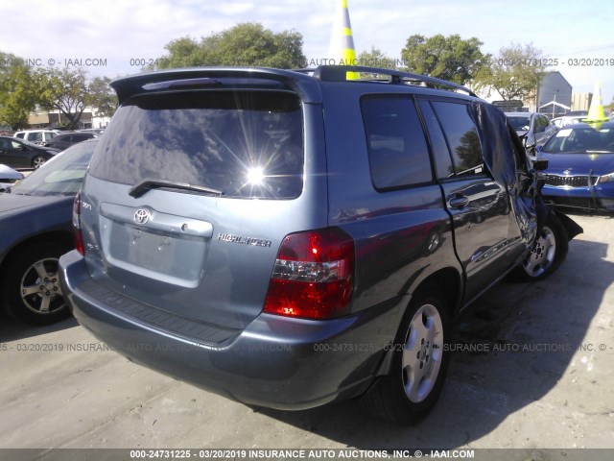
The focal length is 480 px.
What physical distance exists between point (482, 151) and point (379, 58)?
38214mm

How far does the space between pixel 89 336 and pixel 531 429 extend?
11.0 ft

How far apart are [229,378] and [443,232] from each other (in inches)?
55.1

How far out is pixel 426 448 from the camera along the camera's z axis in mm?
2545

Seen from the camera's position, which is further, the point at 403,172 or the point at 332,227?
the point at 403,172

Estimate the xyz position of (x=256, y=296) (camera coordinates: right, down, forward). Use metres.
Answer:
(-0.21, 0.28, 2.03)

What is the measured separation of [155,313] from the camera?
93.0 inches

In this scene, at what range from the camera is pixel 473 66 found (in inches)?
1785

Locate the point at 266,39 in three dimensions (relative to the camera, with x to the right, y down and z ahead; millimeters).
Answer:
(-3490, -16302, 40812)

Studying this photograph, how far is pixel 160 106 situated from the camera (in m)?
2.55

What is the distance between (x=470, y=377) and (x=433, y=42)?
158 feet

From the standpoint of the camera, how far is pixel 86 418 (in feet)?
9.50

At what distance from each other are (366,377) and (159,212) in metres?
1.25

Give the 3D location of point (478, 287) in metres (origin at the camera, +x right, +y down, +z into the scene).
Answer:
(1.20, 0.40, 3.33)

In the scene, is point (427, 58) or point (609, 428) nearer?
point (609, 428)

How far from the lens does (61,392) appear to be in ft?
10.5

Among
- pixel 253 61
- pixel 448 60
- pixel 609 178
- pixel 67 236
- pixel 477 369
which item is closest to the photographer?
pixel 477 369

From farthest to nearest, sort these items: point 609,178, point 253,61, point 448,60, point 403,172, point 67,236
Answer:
point 448,60 > point 253,61 > point 609,178 > point 67,236 > point 403,172

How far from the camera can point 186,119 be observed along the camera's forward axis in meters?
2.38

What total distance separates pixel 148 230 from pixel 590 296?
13.6 feet

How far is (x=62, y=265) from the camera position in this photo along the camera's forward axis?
2.90 meters

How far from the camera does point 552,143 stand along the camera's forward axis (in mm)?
9195

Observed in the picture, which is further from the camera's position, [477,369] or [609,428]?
[477,369]
